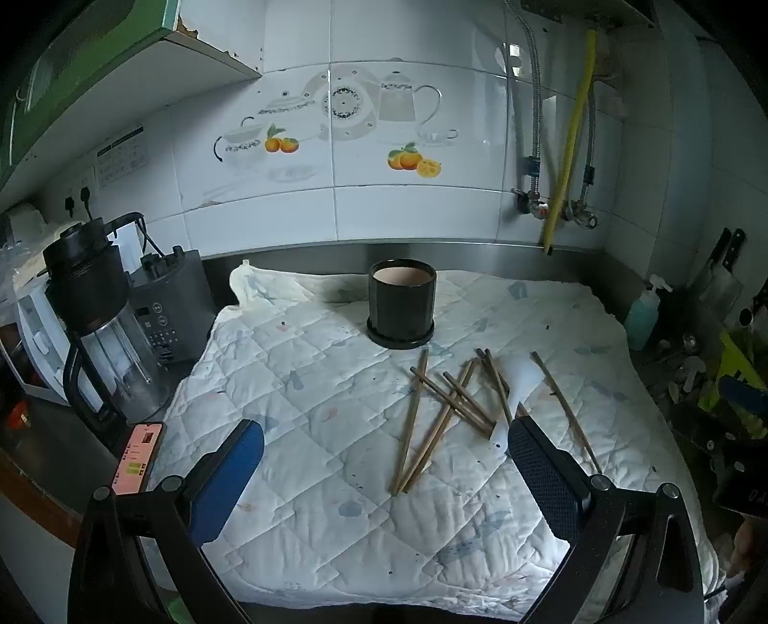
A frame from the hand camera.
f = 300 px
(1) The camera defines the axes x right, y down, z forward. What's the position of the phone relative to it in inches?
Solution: (-12.9, 6.1, 11.0)
